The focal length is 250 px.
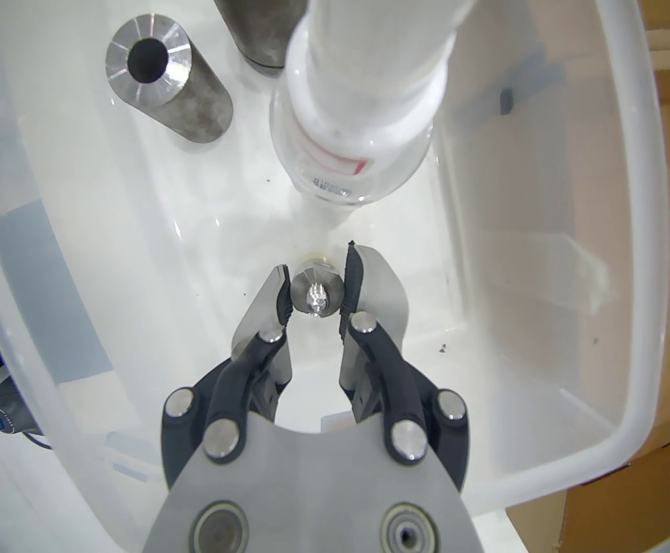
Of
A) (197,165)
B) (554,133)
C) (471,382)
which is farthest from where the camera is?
(471,382)

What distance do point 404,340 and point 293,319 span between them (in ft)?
0.252

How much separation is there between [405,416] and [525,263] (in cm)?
9.2

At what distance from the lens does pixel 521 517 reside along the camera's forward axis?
6.77 inches

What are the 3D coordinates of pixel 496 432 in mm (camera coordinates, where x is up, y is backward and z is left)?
(-121, -171, -123)

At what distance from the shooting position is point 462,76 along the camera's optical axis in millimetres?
112

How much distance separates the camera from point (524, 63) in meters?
0.080

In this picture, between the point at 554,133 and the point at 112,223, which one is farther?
the point at 112,223

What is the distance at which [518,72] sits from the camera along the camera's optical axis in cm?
8.3

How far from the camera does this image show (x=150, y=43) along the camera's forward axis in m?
0.094

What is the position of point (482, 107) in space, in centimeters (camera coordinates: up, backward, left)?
(7.1, -10.7, -6.9)

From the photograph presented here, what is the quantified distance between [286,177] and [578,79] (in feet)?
0.431

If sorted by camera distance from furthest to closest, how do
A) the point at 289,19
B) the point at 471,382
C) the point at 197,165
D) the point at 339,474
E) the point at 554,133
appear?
the point at 471,382, the point at 197,165, the point at 289,19, the point at 554,133, the point at 339,474

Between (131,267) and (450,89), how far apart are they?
217 mm

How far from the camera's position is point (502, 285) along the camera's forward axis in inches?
5.03

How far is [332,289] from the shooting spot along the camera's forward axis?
11.3cm

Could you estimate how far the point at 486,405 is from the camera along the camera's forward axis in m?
0.171

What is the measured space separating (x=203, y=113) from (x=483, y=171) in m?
0.140

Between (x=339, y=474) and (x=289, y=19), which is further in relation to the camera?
(x=289, y=19)

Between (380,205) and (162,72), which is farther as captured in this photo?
(380,205)

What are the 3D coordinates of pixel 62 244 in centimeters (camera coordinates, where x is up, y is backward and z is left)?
(1.4, -15.8, 17.8)

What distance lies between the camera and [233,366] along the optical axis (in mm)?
76

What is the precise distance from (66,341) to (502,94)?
0.299 metres
